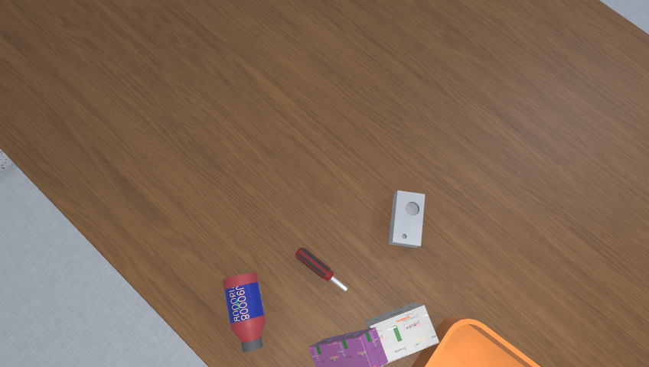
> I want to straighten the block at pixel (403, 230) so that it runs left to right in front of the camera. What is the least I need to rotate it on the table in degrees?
about 82 deg
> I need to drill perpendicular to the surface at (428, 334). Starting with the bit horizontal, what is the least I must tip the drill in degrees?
about 90 deg
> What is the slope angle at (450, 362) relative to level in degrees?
about 0 deg
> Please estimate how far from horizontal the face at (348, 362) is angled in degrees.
about 46 deg
